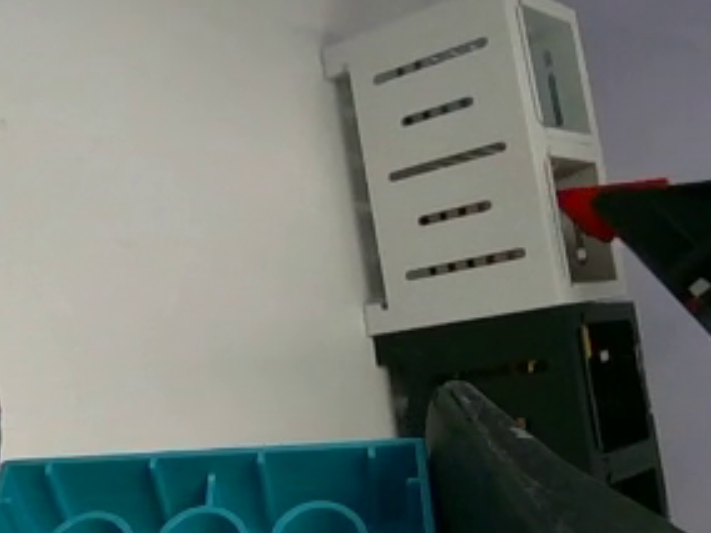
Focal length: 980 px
Does the spot at x=246, y=314 or the spot at x=158, y=519 sit farther from the camera? Answer: the spot at x=246, y=314
What's the distance from my viewpoint to the spot at x=66, y=521? Answer: 5.1 inches
Length of the straight line joining the spot at x=434, y=248 and the spot at x=331, y=201? Answer: 2.8 inches
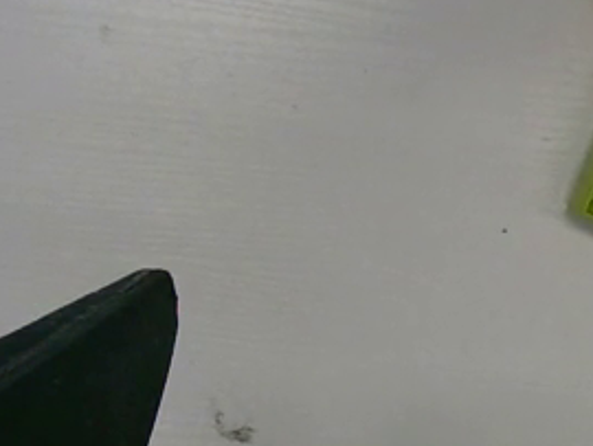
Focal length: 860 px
Does the spot at x=64, y=374 or the spot at x=253, y=291 sit farther from the camera? Answer: the spot at x=253, y=291
What's the distance from my viewpoint to the spot at x=350, y=198? Answer: 13.4 inches
Length of the straight line joining the spot at x=64, y=374 and the spot at x=383, y=128? Answer: 9.4 inches
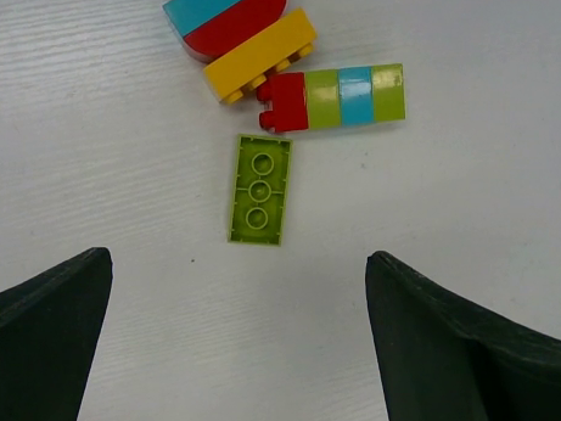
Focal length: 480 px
What's the distance from my viewpoint to the spot at x=330, y=282? Answer: 12.3 inches
Length of the straight line joining the spot at x=369, y=331 and the spot at x=205, y=287? Answer: 4.5 inches
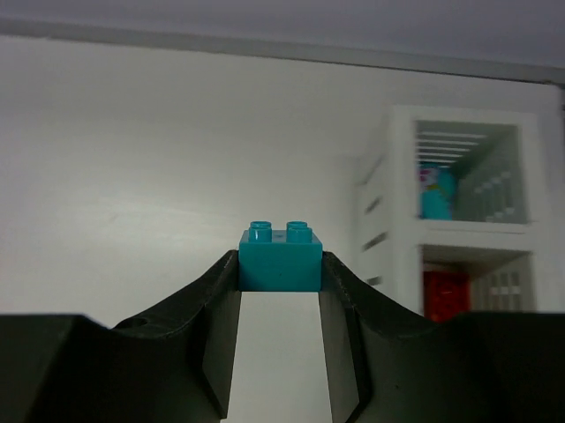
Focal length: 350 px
What's the distance from my viewpoint to the spot at x=312, y=201? Answer: 14.4 inches
Length of the straight line joining the spot at x=342, y=32 and the spot at x=463, y=217? Answer: 10.0 inches
